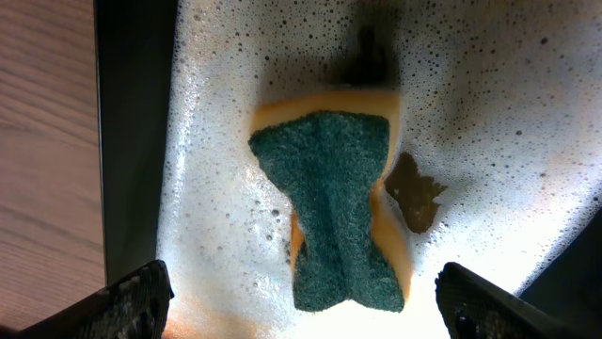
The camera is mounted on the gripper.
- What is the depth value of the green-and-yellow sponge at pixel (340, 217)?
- ~10.0 centimetres
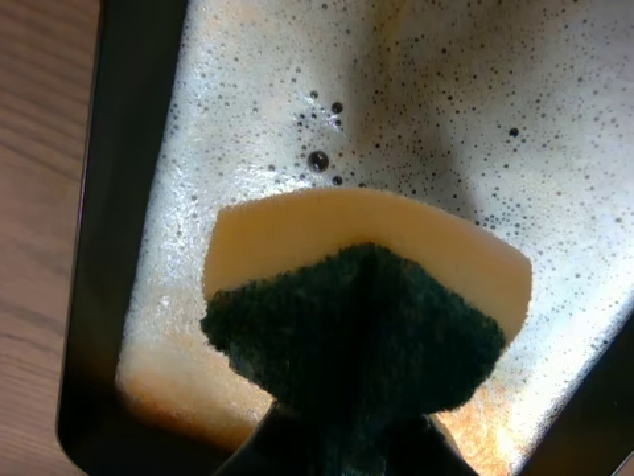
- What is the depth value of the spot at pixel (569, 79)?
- ~12.5 centimetres
